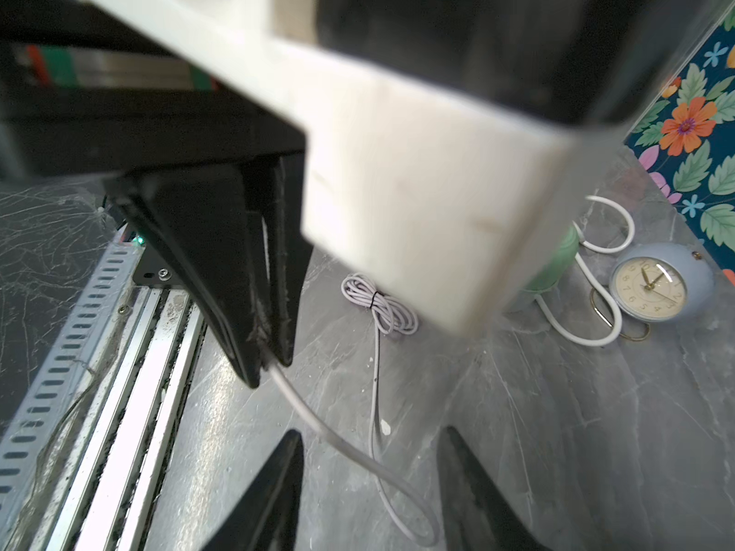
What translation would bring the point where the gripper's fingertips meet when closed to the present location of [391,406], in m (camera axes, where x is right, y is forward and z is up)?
(0.026, 0.220, -0.075)

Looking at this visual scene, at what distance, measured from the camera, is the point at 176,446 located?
0.28 m

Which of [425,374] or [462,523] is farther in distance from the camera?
[425,374]

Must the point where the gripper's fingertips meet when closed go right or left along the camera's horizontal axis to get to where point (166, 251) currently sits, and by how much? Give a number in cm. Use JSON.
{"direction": "left", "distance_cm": 5.6}

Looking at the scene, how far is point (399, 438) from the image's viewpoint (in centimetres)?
30.1

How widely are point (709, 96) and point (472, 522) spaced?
2.449 feet

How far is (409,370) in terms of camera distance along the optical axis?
0.34m

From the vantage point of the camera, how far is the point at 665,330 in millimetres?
398

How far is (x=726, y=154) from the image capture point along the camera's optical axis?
473 mm

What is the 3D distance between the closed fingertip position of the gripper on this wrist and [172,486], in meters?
0.26

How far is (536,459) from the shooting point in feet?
0.99

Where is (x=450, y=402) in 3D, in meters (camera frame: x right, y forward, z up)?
(0.086, 0.324, -0.122)

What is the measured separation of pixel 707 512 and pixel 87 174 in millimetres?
489

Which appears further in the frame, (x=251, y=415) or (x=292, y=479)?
(x=251, y=415)

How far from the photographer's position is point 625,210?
511 millimetres

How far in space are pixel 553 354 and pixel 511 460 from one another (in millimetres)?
128

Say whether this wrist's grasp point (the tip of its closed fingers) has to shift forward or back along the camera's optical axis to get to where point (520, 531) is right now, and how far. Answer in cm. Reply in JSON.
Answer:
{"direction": "back", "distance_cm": 3.4}

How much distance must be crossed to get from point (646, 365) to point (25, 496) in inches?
24.26

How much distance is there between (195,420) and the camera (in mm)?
291

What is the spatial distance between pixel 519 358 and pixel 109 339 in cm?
44.6

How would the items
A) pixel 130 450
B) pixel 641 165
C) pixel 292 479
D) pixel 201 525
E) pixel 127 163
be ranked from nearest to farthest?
pixel 127 163 → pixel 292 479 → pixel 201 525 → pixel 130 450 → pixel 641 165

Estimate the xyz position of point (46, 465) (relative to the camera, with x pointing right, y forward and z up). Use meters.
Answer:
(-0.271, 0.259, -0.149)

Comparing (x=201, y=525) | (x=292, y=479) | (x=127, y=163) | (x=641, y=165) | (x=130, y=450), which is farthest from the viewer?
(x=641, y=165)

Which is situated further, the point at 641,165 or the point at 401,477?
the point at 641,165

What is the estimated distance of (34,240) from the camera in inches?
14.63

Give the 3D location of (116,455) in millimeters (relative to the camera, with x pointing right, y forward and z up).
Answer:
(-219, 269, -147)

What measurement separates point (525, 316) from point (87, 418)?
469mm
